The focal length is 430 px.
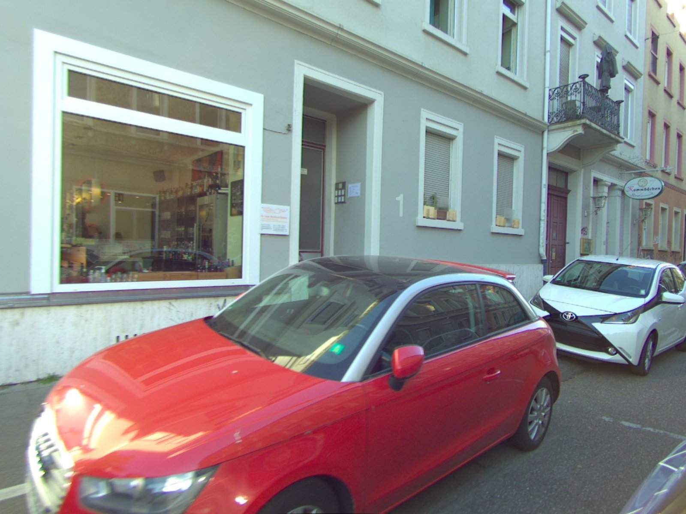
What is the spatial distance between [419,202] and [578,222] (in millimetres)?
7516

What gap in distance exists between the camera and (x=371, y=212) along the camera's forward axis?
7.31 meters

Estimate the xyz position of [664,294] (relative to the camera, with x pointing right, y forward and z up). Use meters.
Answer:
(4.42, 6.00, -0.50)

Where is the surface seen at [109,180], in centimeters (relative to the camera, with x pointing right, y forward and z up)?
(-511, 915, 162)

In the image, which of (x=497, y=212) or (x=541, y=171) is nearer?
(x=497, y=212)

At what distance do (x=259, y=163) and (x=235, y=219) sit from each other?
0.92 meters

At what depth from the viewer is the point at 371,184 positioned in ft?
24.0

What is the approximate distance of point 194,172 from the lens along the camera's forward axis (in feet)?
28.9

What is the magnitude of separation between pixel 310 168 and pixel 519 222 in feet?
18.2

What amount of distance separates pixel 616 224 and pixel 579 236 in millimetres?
3437

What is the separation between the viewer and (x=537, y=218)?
36.6 feet

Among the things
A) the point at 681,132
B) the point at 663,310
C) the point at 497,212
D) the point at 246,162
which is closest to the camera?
the point at 246,162

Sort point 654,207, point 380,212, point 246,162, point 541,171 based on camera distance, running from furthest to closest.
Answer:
point 654,207, point 541,171, point 380,212, point 246,162

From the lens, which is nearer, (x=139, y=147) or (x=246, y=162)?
(x=246, y=162)

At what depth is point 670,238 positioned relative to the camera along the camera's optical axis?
63.5 ft

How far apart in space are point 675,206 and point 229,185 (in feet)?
70.2

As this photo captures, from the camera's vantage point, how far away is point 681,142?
20784 mm

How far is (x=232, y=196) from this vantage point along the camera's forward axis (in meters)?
6.13

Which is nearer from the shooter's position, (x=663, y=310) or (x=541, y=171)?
(x=663, y=310)

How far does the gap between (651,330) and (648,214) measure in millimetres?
13087

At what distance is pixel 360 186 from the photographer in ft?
24.6

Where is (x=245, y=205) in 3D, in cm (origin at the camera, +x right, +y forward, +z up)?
(-130, 559, 65)

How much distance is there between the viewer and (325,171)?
7.99m
